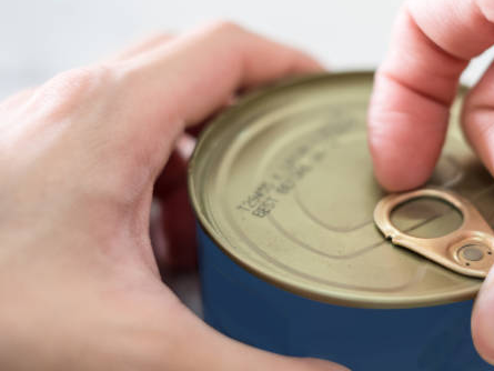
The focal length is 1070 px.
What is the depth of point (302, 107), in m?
0.266
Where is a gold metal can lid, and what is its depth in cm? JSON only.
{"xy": [329, 199], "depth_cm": 23.2}
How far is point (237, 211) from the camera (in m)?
0.226
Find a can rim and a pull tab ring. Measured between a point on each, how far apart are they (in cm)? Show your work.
Can rim: pixel (282, 281), depth ≈ 20.0 cm
Pull tab ring: pixel (451, 246), depth ≈ 21.5 cm
Difference across the image ≈ 3.4 cm
Depth difference = 21.5 − 20.0 = 1.5 cm
Total distance = √(difference across the image² + depth difference²) = √(3.4² + 1.5²) = 3.7 cm
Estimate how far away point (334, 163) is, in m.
0.245
